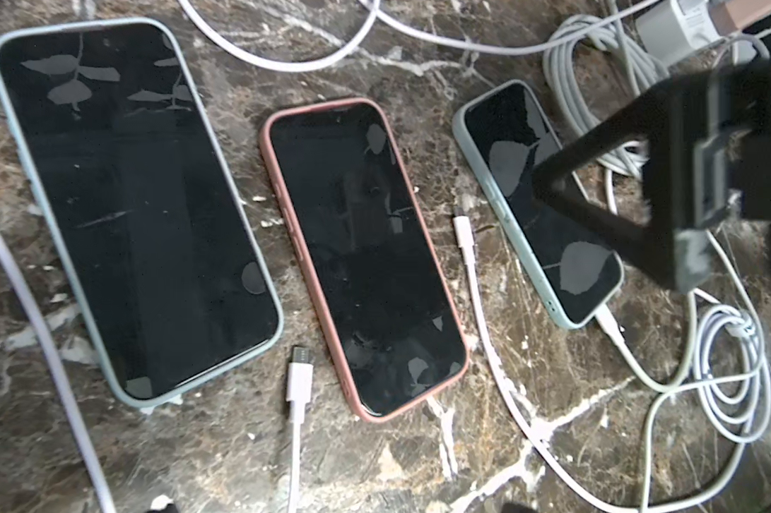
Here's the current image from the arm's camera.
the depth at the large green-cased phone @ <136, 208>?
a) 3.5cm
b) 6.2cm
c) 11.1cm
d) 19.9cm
d
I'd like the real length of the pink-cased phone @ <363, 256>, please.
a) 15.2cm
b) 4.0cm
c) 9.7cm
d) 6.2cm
a
